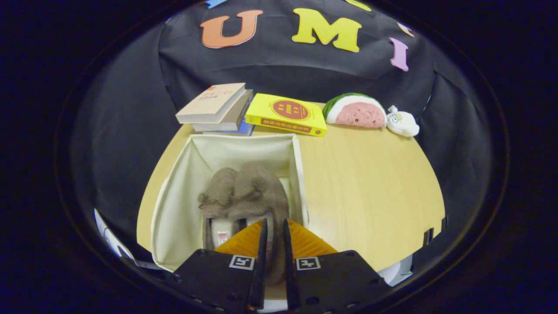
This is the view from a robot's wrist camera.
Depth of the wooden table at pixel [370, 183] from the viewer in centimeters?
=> 34.3 centimeters
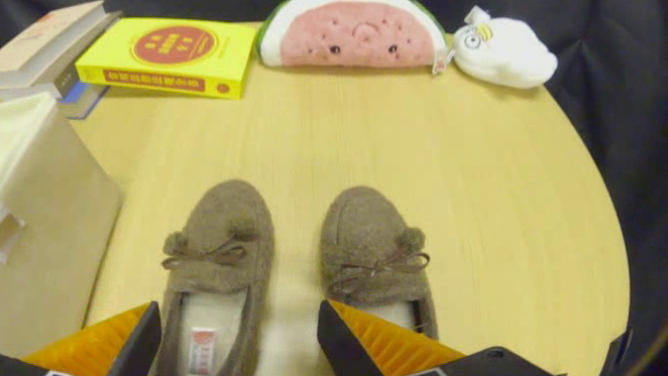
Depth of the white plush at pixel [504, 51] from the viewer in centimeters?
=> 45.7 centimeters
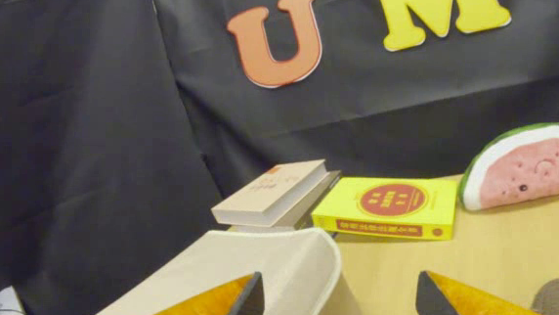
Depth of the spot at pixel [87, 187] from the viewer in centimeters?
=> 91.2 centimeters
